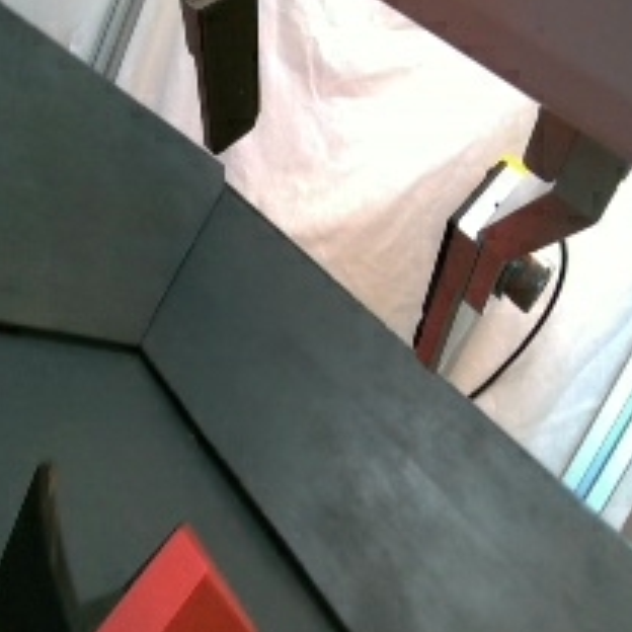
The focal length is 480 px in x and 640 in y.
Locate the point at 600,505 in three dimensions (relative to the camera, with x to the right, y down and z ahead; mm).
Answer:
(260, 130, 445)

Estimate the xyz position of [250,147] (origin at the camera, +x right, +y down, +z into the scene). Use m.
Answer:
(-0.099, -0.191, 0.713)

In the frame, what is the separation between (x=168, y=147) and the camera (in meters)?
0.538

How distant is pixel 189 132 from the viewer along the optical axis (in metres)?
0.898

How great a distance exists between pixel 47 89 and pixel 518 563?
49.5cm

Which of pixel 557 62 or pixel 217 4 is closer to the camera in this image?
pixel 557 62

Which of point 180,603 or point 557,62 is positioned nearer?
point 557,62

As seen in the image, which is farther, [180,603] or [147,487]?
[147,487]

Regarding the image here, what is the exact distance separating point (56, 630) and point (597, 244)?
1.777 ft

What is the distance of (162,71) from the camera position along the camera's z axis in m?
0.886

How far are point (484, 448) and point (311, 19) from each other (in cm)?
53.1

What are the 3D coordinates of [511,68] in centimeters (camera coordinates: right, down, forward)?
(3.0, -2.8, 7.4)

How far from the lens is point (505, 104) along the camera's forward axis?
569mm

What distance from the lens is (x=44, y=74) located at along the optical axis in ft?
1.341

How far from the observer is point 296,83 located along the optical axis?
701 mm

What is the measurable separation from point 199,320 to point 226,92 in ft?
1.180

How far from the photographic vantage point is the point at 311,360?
0.470 meters

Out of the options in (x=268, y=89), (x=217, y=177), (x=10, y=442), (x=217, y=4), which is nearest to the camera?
(x=217, y=4)

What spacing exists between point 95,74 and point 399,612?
1.493 ft

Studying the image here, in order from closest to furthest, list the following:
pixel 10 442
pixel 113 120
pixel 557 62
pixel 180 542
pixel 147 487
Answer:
1. pixel 557 62
2. pixel 180 542
3. pixel 10 442
4. pixel 147 487
5. pixel 113 120

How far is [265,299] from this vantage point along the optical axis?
0.510 metres

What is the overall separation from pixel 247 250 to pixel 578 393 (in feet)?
1.222

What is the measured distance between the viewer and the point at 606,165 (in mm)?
84
